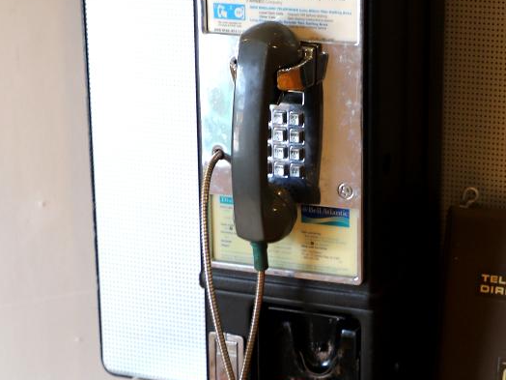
Input: The telephone handset: how long, in metres? Format: JSON
Output: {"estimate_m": 0.23}
Input: Depth to the white perforated panel seen at (499, 62), please. Use metres. Format: JSON
Output: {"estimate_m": 2.07}
Input: How far off is the payphone from whoever took this picture, in metres? Format: JSON
Output: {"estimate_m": 1.98}
